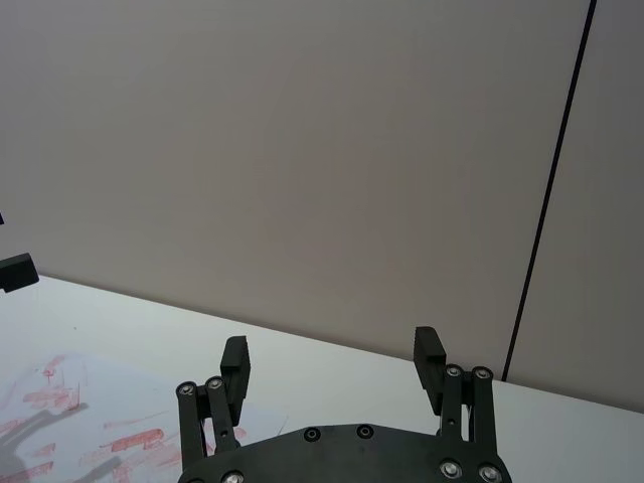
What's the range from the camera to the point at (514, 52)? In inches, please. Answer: 12.7
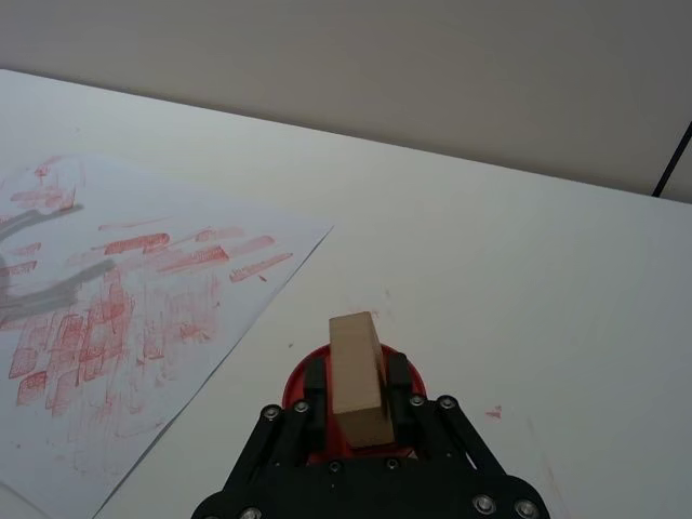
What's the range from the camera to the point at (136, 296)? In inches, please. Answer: 9.7
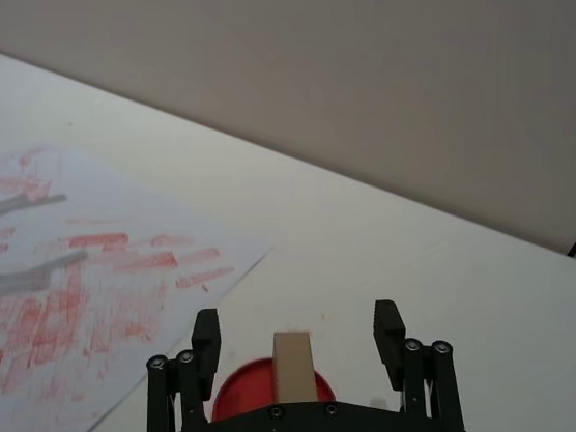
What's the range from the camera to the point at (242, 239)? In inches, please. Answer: 12.4
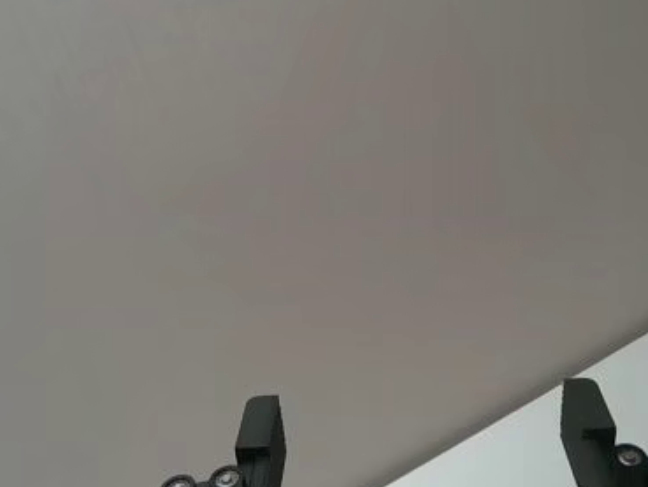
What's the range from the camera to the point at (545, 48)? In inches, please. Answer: 16.8
